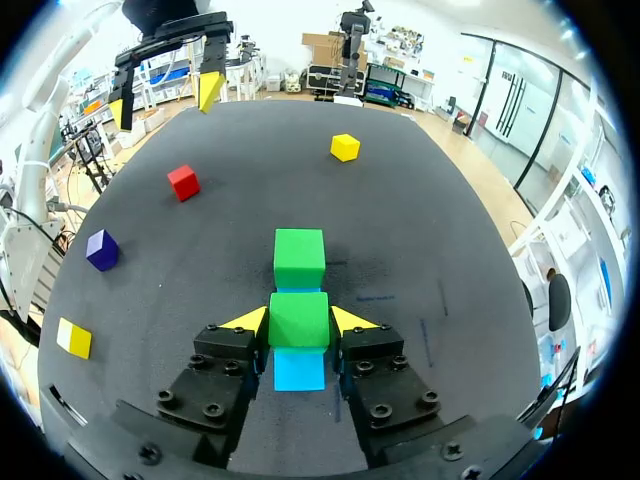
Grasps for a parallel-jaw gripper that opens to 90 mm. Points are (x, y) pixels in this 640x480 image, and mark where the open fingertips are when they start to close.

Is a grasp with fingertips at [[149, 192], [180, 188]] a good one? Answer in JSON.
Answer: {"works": false, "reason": "finger_hits_object"}

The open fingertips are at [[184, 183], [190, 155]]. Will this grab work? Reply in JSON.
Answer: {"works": false, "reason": "finger_hits_object"}

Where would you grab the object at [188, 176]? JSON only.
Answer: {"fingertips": [[169, 187], [202, 187]]}

